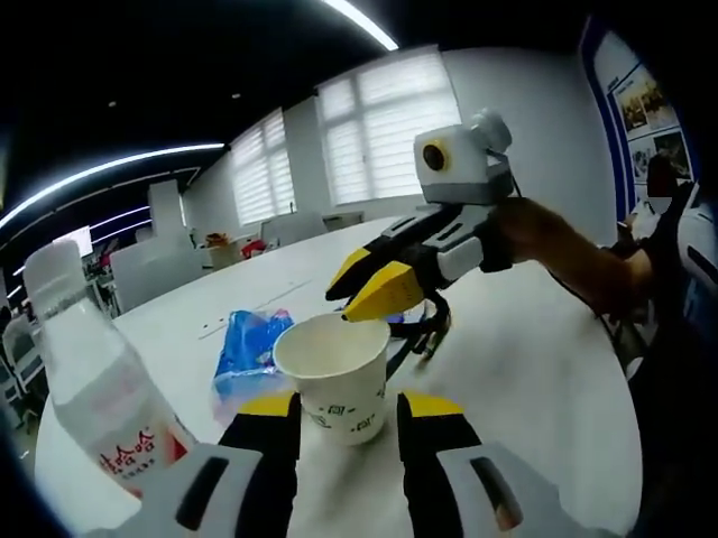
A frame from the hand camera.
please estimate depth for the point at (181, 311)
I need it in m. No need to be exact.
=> 0.48m
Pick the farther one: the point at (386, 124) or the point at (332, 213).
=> the point at (332, 213)
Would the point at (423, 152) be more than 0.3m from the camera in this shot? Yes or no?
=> no
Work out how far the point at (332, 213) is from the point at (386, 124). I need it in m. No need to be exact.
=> 1.27m
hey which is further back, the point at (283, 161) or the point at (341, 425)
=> the point at (283, 161)
